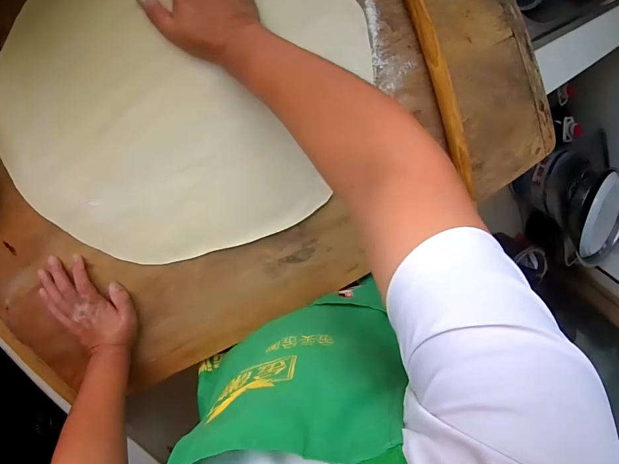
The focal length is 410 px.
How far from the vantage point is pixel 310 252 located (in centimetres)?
57.2

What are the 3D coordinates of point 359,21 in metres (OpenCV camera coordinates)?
(0.076, -0.260, 0.466)

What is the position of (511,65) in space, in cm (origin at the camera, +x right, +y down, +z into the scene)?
(33.2, -25.1, 54.9)

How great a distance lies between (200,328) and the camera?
22.98 inches

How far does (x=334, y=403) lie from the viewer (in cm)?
26.9

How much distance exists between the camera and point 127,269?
1.689 feet

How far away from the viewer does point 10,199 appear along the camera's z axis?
428 millimetres

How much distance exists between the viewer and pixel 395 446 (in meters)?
0.20

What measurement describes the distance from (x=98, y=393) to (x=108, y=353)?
74 mm

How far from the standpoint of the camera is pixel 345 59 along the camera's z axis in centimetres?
48.3

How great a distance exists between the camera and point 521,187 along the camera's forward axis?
152.7 centimetres

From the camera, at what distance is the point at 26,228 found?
1.468 ft

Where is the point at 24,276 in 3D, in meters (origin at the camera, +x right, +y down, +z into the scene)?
(-0.395, 0.063, 0.472)
